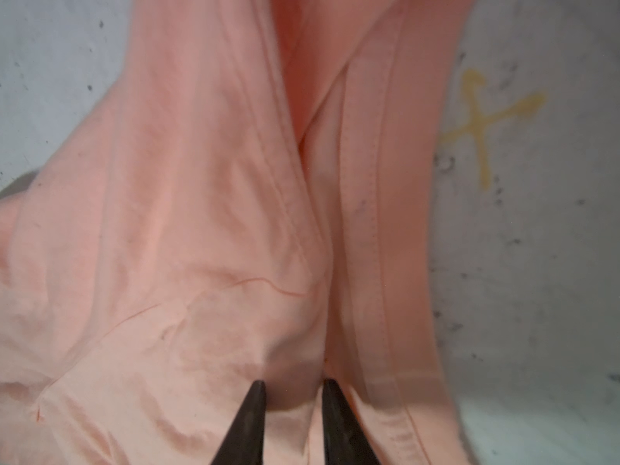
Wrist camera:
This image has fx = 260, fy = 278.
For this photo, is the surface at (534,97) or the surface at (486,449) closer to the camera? the surface at (534,97)
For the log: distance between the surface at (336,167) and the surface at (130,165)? approx. 0.066 metres
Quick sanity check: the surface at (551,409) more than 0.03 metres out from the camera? yes
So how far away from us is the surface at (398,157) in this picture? approx. 0.076 metres
